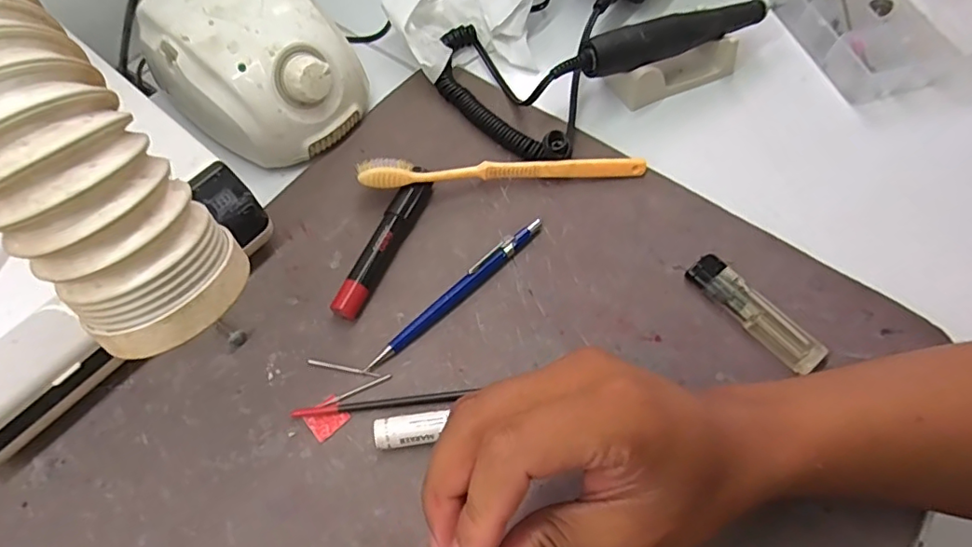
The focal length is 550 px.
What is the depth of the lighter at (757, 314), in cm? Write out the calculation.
Edges: (694, 263), (818, 366)
Physical span across the view ≈ 9.3 cm
Span in pixels = √((818 - 694)² + (366 - 263)²) = 161 px
Depth = focal length · physical span / span in pixels = 550 · 9.3 / 161 = 31.8 cm
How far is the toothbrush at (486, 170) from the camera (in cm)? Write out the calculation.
Edges: (357, 173), (644, 173)
Physical span across the view ≈ 18.6 cm
Span in pixels = 644 - 357 = 287 px
Depth = focal length · physical span / span in pixels = 550 · 18.6 / 287 = 35.6 cm
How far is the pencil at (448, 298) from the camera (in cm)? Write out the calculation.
Edges: (369, 370), (540, 220)
Physical span across the view ≈ 13.6 cm
Span in pixels = √((540 - 369)² + (370 - 220)²) = 227 px
Depth = focal length · physical span / span in pixels = 550 · 13.6 / 227 = 33.0 cm
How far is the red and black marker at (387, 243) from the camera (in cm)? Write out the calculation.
Edges: (421, 182), (340, 318)
Physical span across the view ≈ 9.8 cm
Span in pixels = √((421 - 340)² + (318 - 182)²) = 158 px
Depth = focal length · physical span / span in pixels = 550 · 9.8 / 158 = 34.1 cm
